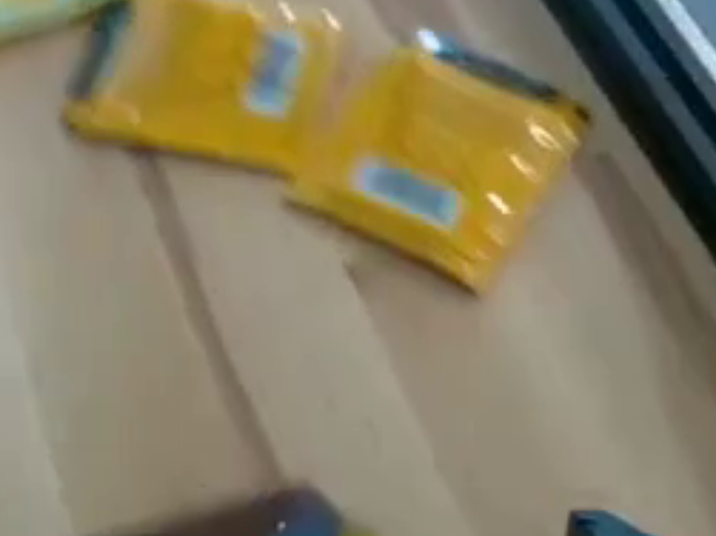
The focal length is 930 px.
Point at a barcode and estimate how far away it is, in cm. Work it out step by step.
Location: (392, 183)
Edge pixels: (361, 170), (458, 214)
Apparent size = √((458 - 361)² + (214 - 170)²) = 107 px
True size ≈ 3.0 cm
Depth = focal length · true size / apparent size = 930 · 3.0 / 107 = 26.1 cm
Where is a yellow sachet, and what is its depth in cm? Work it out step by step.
Location: (206, 67)
Edge pixels: (86, 50), (324, 94)
Apparent size = √((324 - 86)² + (94 - 50)²) = 242 px
True size ≈ 7.6 cm
Depth = focal length · true size / apparent size = 930 · 7.6 / 242 = 29.2 cm
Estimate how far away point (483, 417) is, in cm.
23.8
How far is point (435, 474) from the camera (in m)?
0.231
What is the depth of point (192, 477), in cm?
22.9
